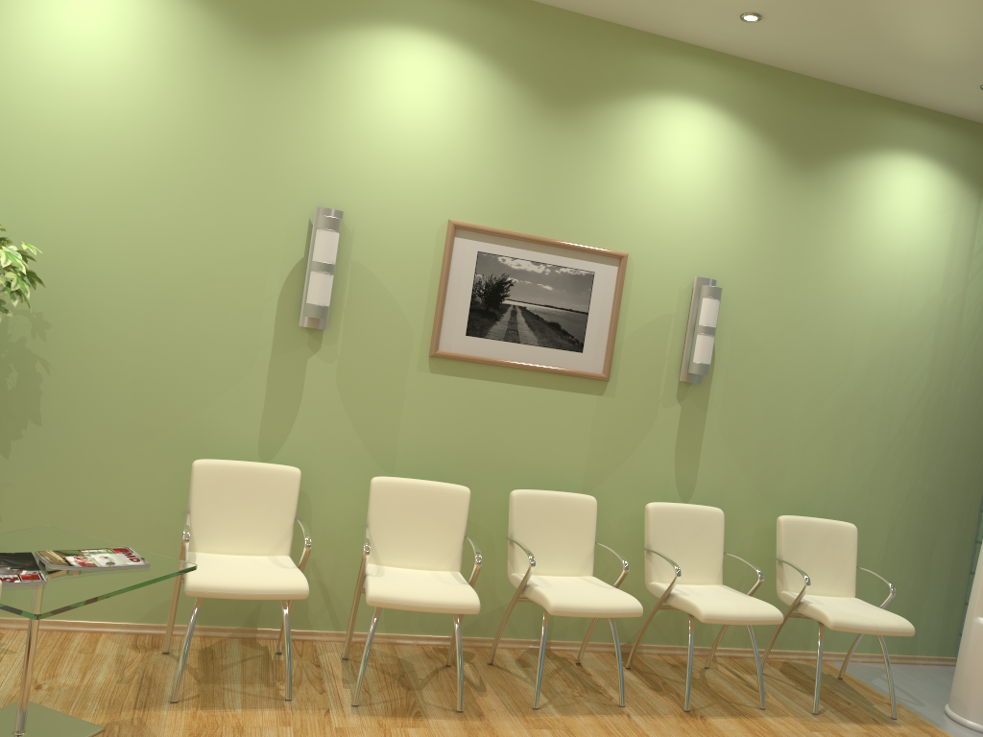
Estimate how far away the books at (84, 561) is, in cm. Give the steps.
Endpoints: (38, 561), (143, 557)
True size ≈ 37.6 cm
Size in the image = √((143 - 38)² + (561 - 557)²) = 105 px
Focal length ≈ 850 px
Distance = focal length × true size / size in the image = 850 × 37.6 / 105 = 304.4 cm
